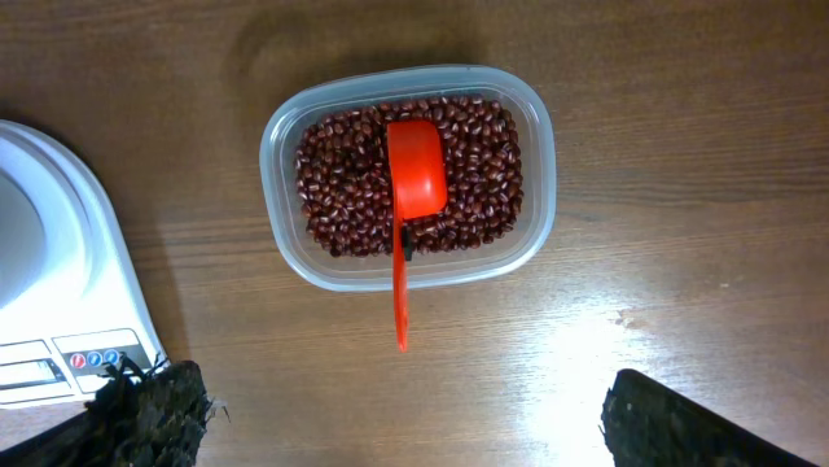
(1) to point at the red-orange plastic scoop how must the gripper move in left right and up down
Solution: Slide 0.1 inches right and 0.4 inches up.
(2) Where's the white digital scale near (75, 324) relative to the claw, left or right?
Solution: Left, judging by the image.
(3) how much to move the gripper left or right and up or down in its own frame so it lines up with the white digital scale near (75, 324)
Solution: It's 10.1 inches left and 4.9 inches down.
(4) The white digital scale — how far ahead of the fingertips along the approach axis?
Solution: Around 7.3 inches to go.
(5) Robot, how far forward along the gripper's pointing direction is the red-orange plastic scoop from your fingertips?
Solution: The red-orange plastic scoop is 6.1 inches ahead.
